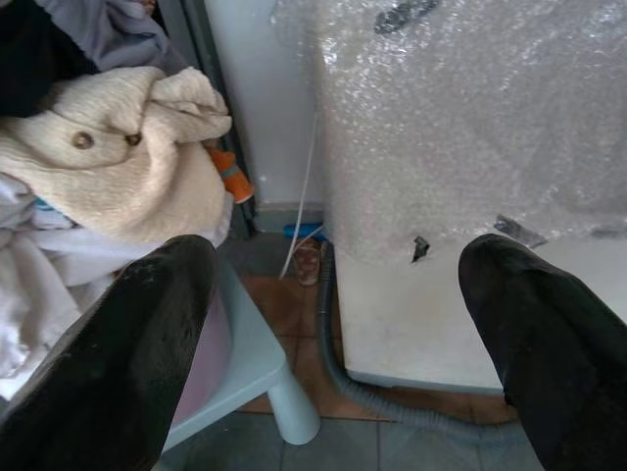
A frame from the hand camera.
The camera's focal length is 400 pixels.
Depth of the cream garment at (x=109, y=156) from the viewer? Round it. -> approx. 0.29 meters
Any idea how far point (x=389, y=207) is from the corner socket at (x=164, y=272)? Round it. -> no corner socket visible
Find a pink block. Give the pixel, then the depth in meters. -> not in this picture
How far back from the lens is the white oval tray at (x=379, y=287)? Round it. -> not in view
